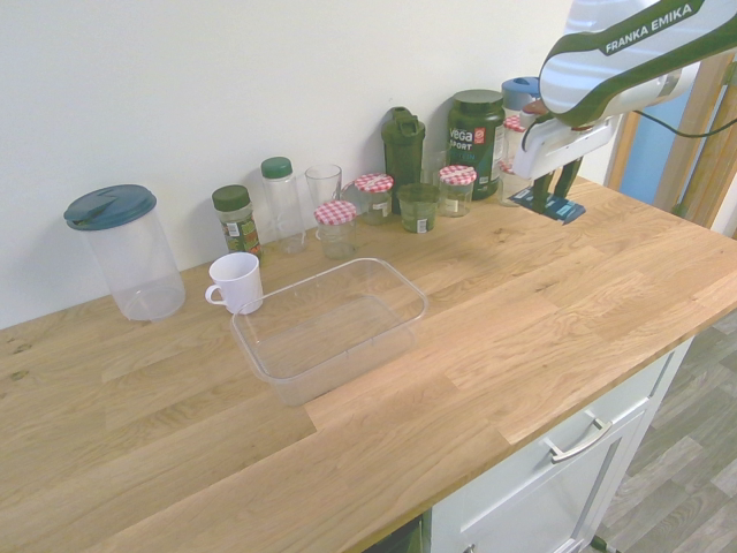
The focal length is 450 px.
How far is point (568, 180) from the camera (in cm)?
74.3
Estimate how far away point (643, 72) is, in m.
0.418
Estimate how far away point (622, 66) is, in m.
0.432
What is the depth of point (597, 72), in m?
0.455
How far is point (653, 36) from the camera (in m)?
0.400
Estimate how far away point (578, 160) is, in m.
0.722
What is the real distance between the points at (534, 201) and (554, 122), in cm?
15.0
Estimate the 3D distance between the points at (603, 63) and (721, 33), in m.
0.103
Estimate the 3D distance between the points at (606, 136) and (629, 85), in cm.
29.7
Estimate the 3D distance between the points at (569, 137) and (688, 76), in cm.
17.5
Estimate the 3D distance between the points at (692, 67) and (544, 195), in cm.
26.6
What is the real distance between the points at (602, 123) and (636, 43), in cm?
29.5
